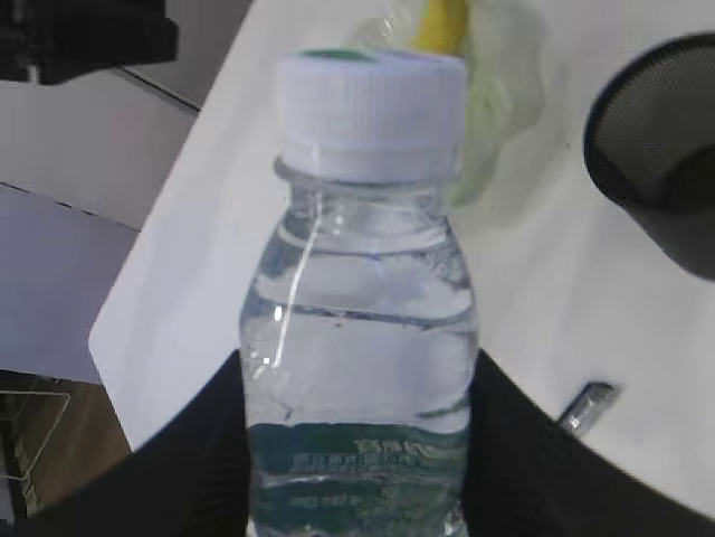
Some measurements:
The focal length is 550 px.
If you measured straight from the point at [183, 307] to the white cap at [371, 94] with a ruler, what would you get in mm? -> 646
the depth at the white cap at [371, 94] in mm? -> 83
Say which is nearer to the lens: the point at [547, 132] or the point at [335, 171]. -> point at [335, 171]
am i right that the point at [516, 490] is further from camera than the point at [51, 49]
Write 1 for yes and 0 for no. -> 0
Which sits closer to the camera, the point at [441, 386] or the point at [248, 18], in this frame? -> point at [441, 386]
